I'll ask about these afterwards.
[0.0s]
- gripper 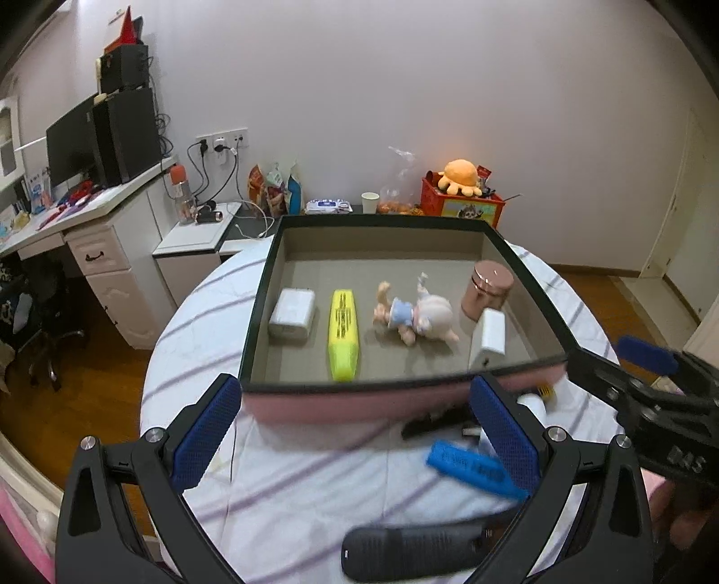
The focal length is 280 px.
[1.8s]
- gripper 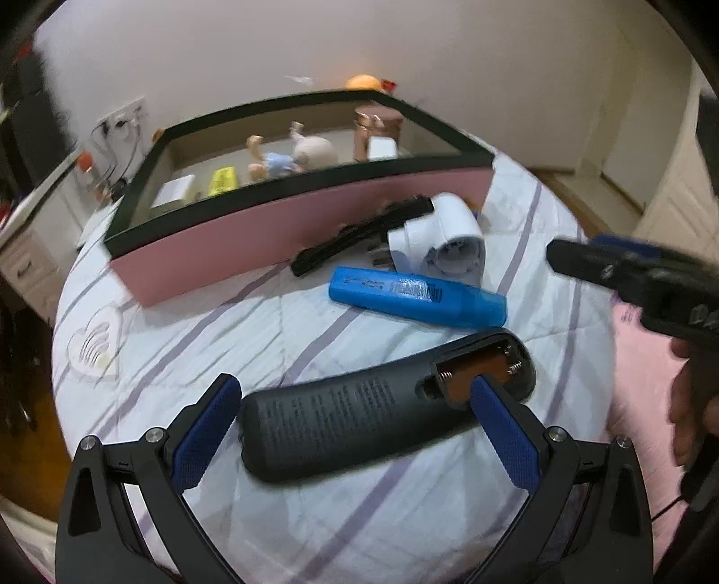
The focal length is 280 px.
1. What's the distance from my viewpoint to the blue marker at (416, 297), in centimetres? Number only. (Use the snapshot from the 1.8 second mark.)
14.9
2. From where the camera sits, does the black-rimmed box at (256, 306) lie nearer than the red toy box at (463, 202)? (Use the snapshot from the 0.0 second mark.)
yes
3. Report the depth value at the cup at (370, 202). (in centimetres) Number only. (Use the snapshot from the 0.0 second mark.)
112.2
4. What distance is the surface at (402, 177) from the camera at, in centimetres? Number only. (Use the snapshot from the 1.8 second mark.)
16.4
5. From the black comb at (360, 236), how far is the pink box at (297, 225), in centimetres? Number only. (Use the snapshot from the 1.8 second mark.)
3.9
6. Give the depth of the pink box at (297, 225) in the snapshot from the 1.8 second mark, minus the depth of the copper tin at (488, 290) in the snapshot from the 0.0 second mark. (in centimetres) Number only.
-9.2
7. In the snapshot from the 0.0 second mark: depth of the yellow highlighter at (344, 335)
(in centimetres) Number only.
24.6
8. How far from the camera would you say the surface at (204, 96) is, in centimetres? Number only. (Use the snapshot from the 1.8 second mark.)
78.5
